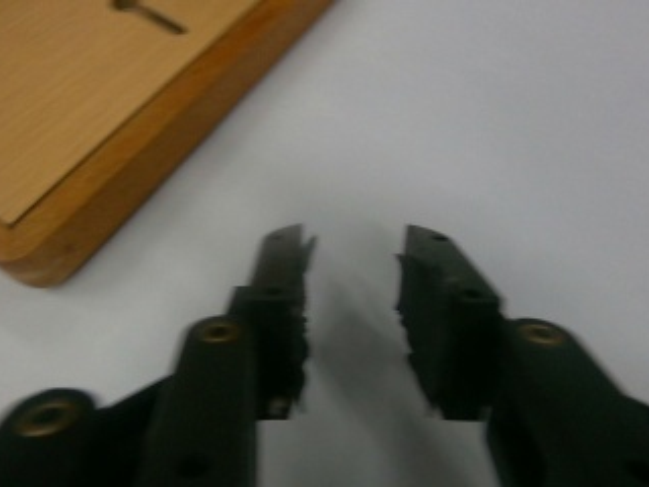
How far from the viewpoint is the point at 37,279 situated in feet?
0.369

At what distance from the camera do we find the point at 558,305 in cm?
12.7

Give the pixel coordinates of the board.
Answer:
[33, 112]

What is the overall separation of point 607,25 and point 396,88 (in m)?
0.101

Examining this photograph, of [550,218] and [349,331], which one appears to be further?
[550,218]

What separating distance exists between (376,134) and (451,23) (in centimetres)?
6.9

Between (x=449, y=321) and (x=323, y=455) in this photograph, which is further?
(x=323, y=455)

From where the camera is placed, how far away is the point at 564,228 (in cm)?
13.9

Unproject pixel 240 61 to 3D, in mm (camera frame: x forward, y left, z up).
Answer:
(141, 27, 59)

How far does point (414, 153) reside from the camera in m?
0.149

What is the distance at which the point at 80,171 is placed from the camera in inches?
4.48

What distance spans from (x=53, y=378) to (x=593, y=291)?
0.494 feet

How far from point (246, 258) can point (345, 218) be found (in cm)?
3.3

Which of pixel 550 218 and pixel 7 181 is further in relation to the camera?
pixel 550 218

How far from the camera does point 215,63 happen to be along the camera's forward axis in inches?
5.31

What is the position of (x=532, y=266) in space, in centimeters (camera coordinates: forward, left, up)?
(13.2, -6.2, -0.7)

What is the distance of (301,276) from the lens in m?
0.082

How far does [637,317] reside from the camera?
0.127m
